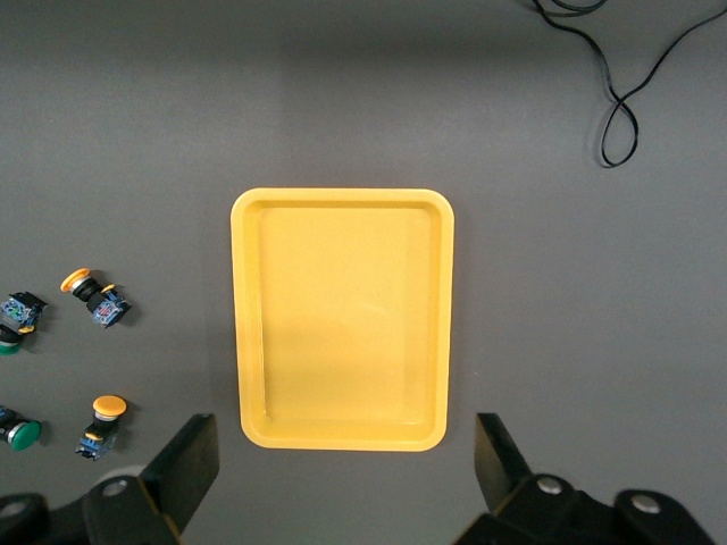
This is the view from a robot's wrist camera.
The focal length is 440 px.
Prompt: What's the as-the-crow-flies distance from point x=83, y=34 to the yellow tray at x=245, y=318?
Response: About 396 mm.

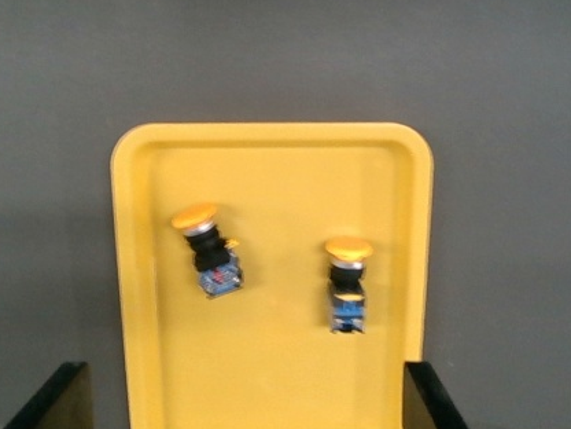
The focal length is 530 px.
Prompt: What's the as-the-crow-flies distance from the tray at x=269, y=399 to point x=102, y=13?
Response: About 386 mm.

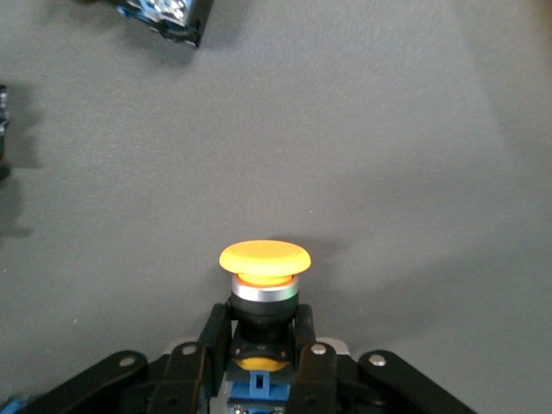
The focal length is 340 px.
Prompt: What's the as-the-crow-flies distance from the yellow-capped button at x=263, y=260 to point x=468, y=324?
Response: About 134 mm.

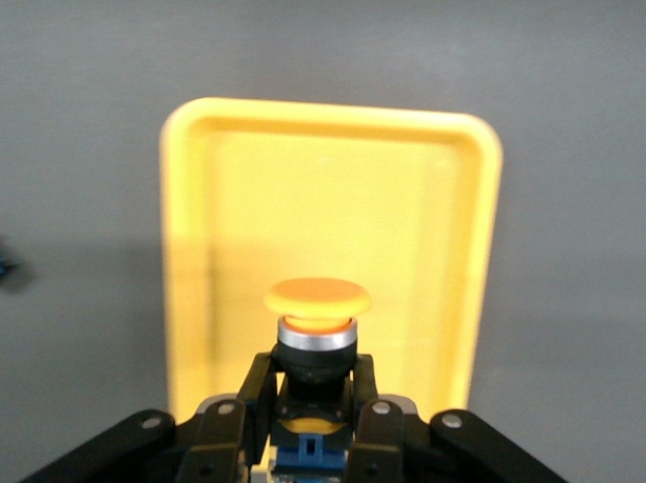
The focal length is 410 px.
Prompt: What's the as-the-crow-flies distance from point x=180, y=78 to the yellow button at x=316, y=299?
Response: About 271 mm.

